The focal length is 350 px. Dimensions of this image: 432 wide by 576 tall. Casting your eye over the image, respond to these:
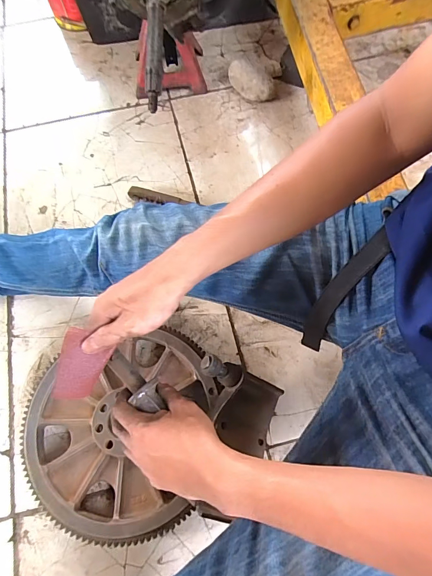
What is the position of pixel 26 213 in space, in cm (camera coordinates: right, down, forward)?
(-40.1, -15.7, 73.8)

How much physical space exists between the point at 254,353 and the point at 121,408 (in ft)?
1.05

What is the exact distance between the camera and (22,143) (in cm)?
80.2

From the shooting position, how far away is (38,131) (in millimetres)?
816

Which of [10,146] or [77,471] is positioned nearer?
[77,471]

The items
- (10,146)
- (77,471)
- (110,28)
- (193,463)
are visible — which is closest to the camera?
(193,463)

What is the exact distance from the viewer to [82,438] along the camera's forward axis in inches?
21.26

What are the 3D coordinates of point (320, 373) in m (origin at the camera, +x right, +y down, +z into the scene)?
(0.184, 0.150, 0.616)

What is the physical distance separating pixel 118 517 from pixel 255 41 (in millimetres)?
1109

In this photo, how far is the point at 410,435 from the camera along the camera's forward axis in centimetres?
32.7

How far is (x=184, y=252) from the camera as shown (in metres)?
0.32

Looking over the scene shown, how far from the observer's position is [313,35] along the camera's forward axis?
26.96 inches

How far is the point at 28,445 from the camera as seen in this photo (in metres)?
0.53

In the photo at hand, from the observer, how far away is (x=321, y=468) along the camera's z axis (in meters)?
0.29

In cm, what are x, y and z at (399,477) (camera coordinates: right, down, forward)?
(14.0, 14.4, 26.6)

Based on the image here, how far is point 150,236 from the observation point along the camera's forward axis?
1.531 ft

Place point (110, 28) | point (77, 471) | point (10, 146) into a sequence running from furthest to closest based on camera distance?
point (110, 28) → point (10, 146) → point (77, 471)

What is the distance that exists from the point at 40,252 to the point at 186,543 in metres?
0.50

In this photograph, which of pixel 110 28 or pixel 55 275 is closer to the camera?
pixel 55 275

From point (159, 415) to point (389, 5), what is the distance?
92.0cm

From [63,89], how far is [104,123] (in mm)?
174

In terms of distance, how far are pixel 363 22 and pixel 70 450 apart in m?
1.01
